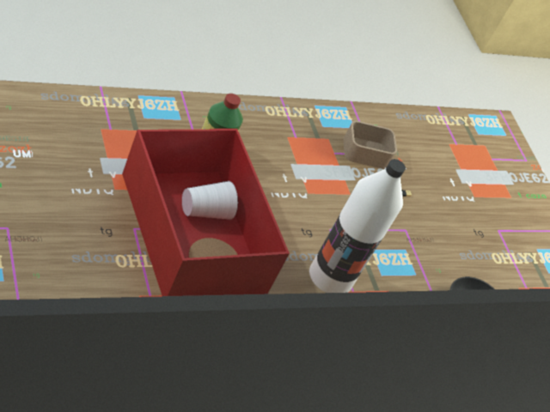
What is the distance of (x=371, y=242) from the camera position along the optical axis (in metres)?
1.964

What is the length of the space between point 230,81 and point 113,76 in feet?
1.202

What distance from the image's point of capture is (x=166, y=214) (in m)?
1.900

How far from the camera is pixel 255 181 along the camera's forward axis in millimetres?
2031

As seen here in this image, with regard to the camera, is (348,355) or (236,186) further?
(236,186)

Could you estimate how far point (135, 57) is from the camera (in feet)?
10.708

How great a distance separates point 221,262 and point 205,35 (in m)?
1.684

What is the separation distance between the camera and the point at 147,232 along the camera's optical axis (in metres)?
1.985

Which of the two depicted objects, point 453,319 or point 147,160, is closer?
point 453,319

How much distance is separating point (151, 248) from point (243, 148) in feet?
0.866

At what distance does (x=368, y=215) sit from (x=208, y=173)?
0.391m

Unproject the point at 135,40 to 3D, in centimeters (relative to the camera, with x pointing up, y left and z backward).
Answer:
(49.2, 41.6, -331.5)

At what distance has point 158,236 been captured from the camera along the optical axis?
6.353ft

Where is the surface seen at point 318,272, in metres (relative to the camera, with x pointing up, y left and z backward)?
(-0.123, -0.080, -2.053)

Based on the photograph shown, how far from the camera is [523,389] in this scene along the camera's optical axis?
1.570 meters

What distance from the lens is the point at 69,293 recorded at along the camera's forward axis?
1.871 m

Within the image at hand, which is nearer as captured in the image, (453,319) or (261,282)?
(453,319)
